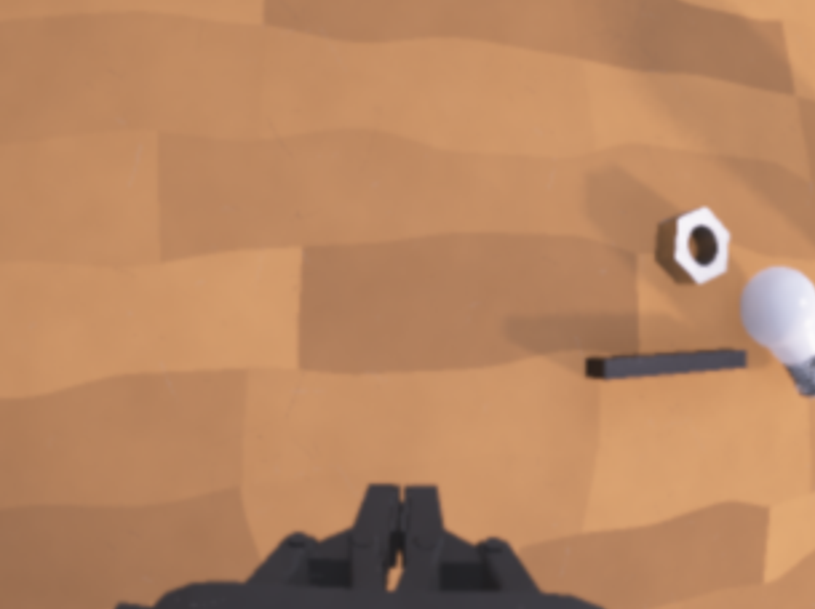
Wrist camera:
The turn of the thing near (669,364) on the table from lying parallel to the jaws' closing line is 3 deg.
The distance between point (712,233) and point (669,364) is 3 inches.
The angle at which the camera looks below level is 72 deg.
